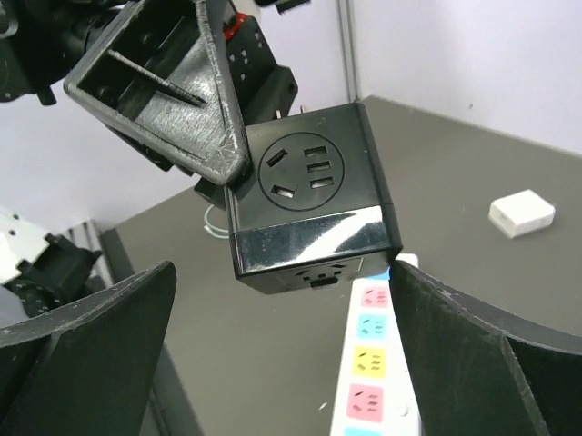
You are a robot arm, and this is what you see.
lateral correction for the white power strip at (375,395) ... right
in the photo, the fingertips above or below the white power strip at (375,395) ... above
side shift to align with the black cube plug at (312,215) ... right 0.4 inches
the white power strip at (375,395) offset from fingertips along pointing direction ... 0.4 inches
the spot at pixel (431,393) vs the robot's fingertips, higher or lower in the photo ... lower
